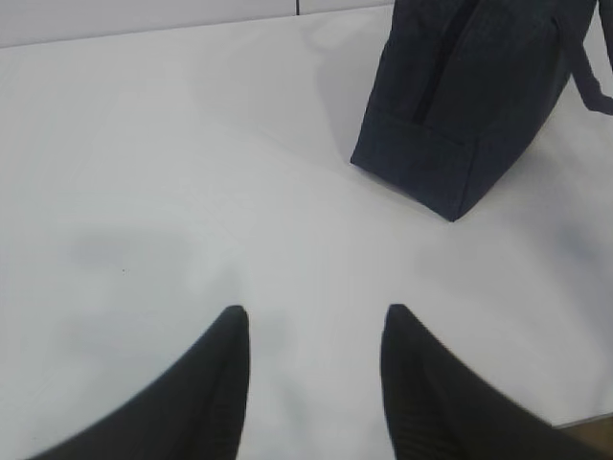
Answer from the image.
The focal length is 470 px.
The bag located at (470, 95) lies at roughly 368 mm from the camera.
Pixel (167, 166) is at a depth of 486 mm.
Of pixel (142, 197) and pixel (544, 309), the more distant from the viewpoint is pixel (142, 197).
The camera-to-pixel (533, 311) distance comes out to 389 mm.
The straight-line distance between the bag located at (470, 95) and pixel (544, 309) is 185 mm.
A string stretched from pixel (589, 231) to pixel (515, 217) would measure 65 mm.
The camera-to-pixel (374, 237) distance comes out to 433 mm.
